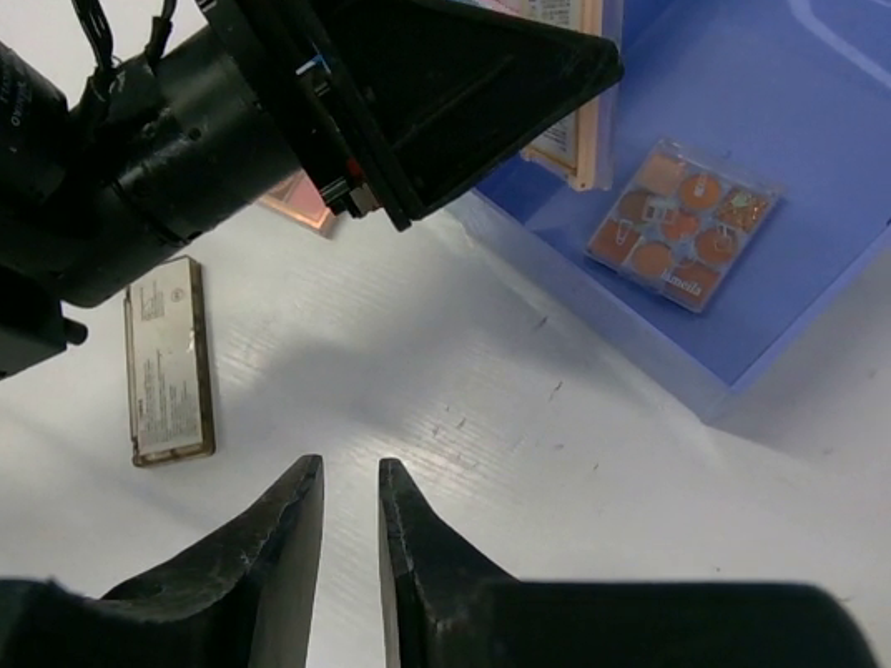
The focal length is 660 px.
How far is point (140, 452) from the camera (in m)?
0.394
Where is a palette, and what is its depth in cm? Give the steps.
Pixel: (682, 223)
Endpoints: (642, 284), (723, 163)
Size in pixels = sqrt((723 - 642)^2 + (284 - 163)^2) = 146 px
Actual size ≈ 7.6 cm
Distance = focal length * actual size / size in pixels = 660 * 7.6 / 146 = 34.4 cm
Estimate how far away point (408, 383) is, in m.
0.360
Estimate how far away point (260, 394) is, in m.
0.388
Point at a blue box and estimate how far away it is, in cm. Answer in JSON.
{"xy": [770, 82], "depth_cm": 32.8}
